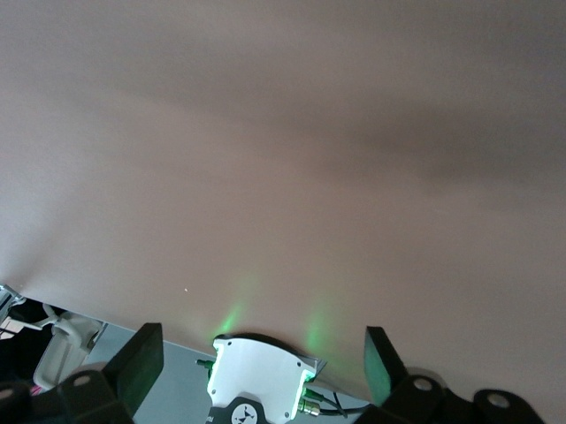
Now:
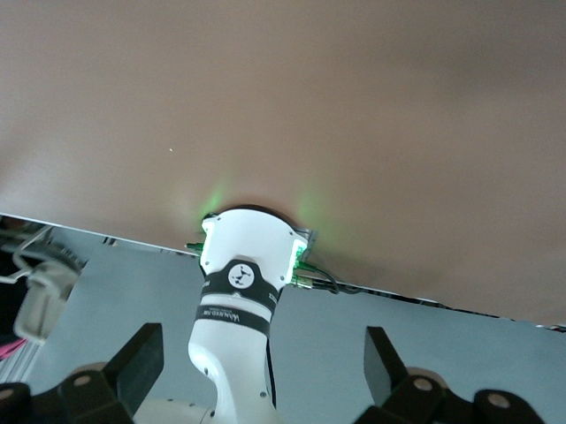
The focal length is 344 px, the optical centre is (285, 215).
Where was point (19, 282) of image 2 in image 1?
[45, 328]
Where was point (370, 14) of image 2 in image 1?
[371, 242]
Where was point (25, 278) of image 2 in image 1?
[51, 325]
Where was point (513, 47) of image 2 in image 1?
[512, 280]
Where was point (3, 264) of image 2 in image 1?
[32, 311]
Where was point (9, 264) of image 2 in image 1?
[37, 311]
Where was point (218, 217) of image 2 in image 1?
[229, 341]
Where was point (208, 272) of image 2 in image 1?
[213, 403]
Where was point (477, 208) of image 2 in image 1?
[489, 373]
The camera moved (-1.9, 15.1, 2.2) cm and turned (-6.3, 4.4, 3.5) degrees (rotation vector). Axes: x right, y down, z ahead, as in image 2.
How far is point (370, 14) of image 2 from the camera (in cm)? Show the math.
Same point in image 1: (371, 242)
Lens distortion: small
Without the rotation = (371, 242) rotated by (6.3, -4.4, -3.5) degrees = (344, 200)
Disparity in y = 200 - 14 = 186 px
Pixels from centre = 200 - 215 = -15 px
Depth = (focal length * move down - pixels from centre * move ahead) / disparity = (344 * 15.1 - (-15) * 2.2) / 186 = (5194.4 - (-33)) / 186 = 5227.4 / 186 = 28.1 cm
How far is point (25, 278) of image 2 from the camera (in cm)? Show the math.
Same point in image 1: (51, 325)
Lens distortion: small
Without the rotation = (51, 325) rotated by (6.3, -4.4, -3.5) degrees = (25, 305)
Disparity in y = 305 - 278 = 27 px
Pixels from centre = 305 - 215 = 90 px
Depth = (focal length * move down - pixels from centre * move ahead) / disparity = (344 * 15.1 - 90 * 2.2) / 27 = (5194.4 - 198) / 27 = 4996.4 / 27 = 185.1 cm
